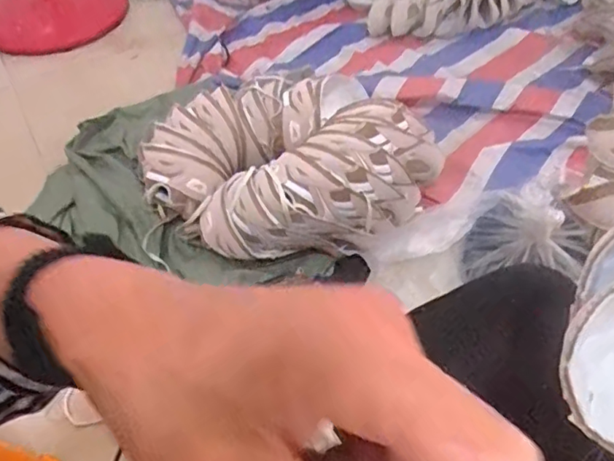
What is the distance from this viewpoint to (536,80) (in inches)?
49.64

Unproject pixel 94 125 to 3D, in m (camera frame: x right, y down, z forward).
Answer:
(-0.501, -0.248, 1.271)

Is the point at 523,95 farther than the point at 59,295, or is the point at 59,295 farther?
the point at 523,95

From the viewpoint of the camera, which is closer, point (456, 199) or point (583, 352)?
point (583, 352)

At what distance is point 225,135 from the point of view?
3.342 ft

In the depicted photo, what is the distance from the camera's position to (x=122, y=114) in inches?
51.14

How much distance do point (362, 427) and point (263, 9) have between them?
1.622 m

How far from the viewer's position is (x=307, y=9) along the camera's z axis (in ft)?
5.259

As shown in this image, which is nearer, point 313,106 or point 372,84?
point 313,106

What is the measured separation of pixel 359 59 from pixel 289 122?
0.448m

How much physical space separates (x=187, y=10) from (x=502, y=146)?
1.089 m

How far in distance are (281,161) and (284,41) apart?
759mm

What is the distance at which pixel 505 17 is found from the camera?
1.412 metres

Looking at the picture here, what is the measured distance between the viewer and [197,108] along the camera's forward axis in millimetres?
1007

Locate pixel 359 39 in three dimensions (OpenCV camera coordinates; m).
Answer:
(0.139, -0.509, 1.435)

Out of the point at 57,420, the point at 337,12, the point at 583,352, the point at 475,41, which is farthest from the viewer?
the point at 337,12

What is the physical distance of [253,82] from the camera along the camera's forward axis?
102.9 centimetres

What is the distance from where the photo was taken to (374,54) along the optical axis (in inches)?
53.27

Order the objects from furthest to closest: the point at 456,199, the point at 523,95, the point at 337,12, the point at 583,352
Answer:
the point at 337,12 → the point at 523,95 → the point at 456,199 → the point at 583,352

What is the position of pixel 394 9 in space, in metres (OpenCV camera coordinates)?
(0.225, -0.565, 1.381)

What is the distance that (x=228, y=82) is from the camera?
132.2 centimetres

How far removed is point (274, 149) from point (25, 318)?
0.854 m

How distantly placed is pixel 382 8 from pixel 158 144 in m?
0.749
